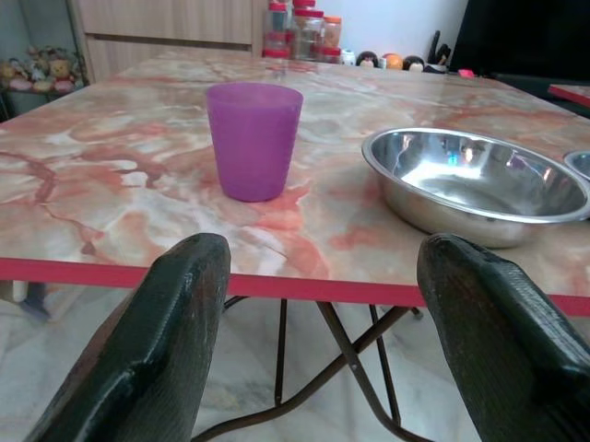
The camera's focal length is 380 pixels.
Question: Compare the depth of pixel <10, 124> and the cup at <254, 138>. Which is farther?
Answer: Pixel <10, 124>.

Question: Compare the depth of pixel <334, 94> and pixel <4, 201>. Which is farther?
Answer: Pixel <334, 94>.

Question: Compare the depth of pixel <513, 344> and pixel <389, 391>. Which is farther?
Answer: Pixel <389, 391>.

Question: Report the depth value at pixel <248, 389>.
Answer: 945 mm.

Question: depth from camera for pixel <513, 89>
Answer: 873 mm.

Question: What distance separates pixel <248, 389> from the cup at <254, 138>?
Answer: 839 mm.

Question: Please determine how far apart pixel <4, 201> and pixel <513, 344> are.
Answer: 346 mm.

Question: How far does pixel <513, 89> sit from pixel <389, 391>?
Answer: 748 mm.

